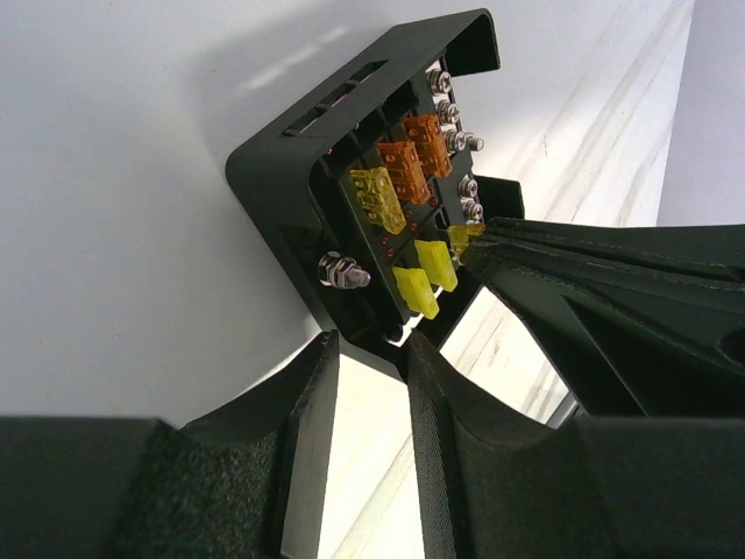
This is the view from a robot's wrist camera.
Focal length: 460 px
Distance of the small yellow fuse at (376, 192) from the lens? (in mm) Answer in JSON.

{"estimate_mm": 112}

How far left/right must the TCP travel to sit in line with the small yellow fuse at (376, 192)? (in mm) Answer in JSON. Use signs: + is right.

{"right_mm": 7}

